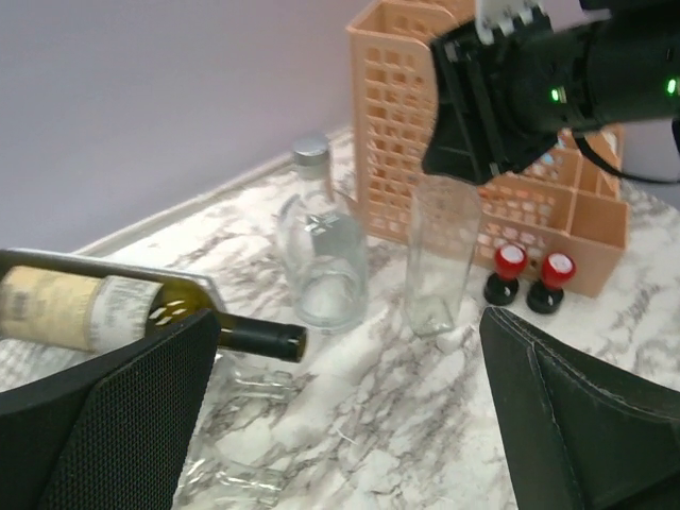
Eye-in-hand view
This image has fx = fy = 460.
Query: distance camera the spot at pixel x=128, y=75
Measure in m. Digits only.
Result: 0.563
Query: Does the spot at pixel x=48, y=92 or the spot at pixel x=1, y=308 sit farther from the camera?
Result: spot at pixel x=48, y=92
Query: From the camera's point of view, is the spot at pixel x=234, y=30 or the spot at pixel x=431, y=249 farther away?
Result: spot at pixel x=234, y=30
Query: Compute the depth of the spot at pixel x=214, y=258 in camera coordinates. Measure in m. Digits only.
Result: 0.629
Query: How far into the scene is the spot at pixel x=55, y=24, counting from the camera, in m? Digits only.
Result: 0.494
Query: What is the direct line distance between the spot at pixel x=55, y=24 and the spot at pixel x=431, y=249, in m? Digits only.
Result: 0.449
